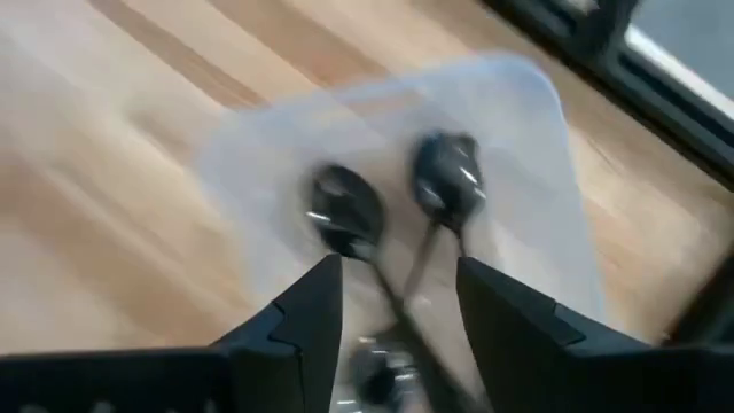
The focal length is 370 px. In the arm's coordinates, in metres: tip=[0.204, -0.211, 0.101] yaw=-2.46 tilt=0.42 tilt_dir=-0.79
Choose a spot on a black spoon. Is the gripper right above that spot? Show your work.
Black spoon: pixel (345, 212)
Where the gripper would land: (400, 249)
Error right in the image ≈ -0.029 m
Error up in the image ≈ 0.021 m
Image right, in the arm's axes = (cos(yaw), sin(yaw)) = (cos(-2.46), sin(-2.46)) = (-0.777, -0.630)
Image up, in the arm's axes = (-sin(yaw), cos(yaw)) = (0.630, -0.777)
Move = error right · image right + error up · image up = -0.029 · (-0.777, -0.630) + 0.021 · (0.630, -0.777) = (0.036, 0.002) m
New position = tip + move = (0.204, -0.211) + (0.036, 0.002) = (0.240, -0.209) m
Length of the move = √(0.036² + 0.002²) = 0.036 m
Lined up (within 0.02 m)? 0.036 ≥ 0.02, so no
